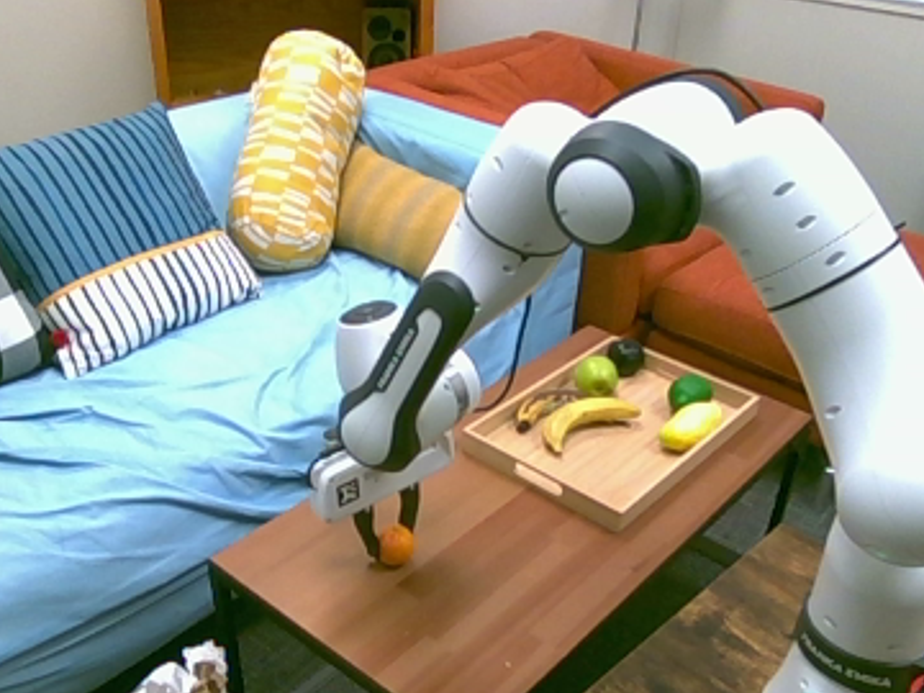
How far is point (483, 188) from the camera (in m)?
0.941
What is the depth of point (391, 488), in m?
1.279
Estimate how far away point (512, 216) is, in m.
0.924
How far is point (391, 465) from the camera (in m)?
1.082
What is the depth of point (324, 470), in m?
1.218
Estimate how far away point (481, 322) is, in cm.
98.3
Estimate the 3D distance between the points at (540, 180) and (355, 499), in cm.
49.8
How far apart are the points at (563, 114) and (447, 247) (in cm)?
16.6
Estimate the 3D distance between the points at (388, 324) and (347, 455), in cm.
18.2
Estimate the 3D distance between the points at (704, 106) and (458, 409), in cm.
41.8
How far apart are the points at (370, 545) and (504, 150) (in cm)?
57.4
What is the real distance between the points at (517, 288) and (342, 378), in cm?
28.0
